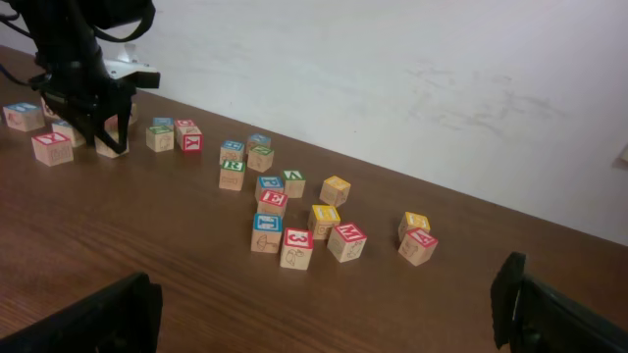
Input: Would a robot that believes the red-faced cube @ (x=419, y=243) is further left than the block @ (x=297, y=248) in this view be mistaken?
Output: yes
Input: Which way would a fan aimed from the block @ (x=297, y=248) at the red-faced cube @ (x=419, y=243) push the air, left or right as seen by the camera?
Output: right
